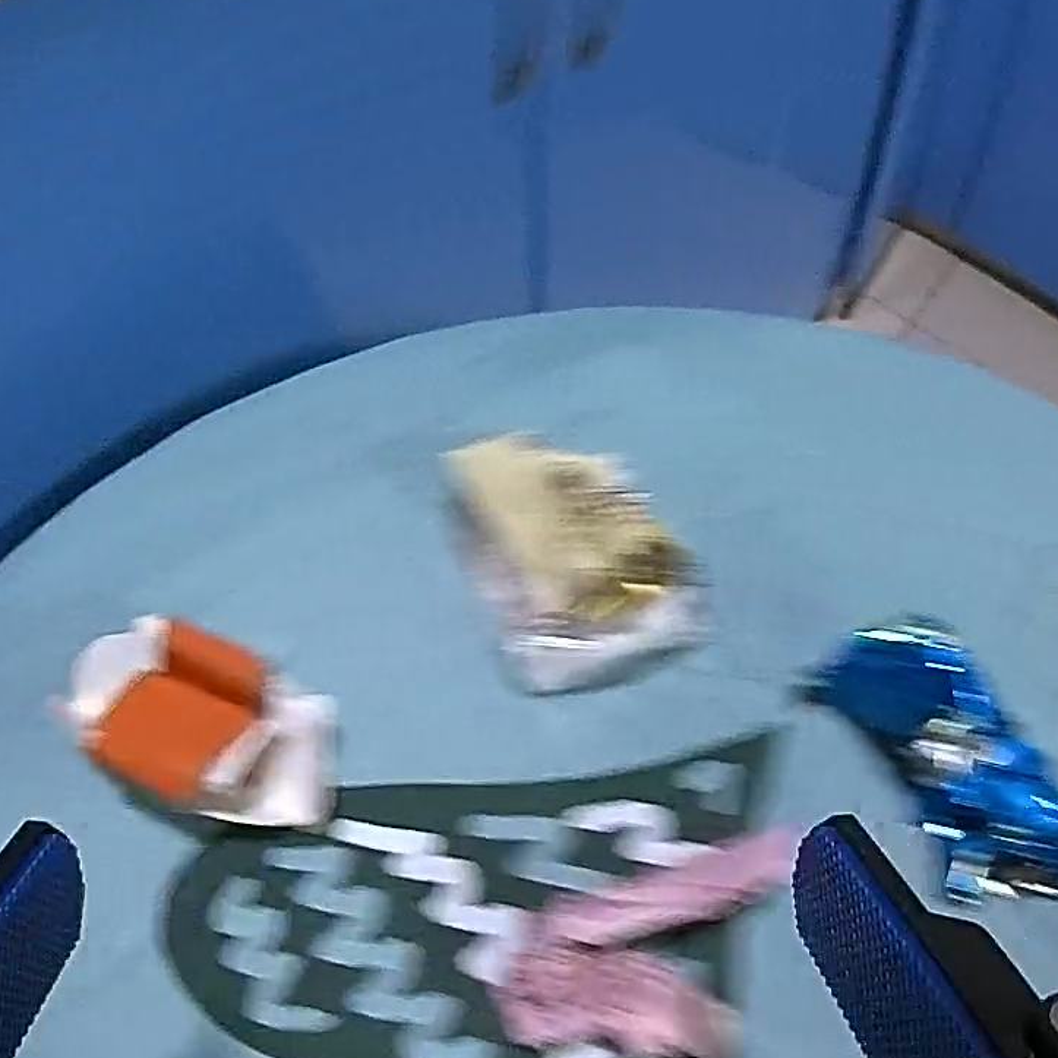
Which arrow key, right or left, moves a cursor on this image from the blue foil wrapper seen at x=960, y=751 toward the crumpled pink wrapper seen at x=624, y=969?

left

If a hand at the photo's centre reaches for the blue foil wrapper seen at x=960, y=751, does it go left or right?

right

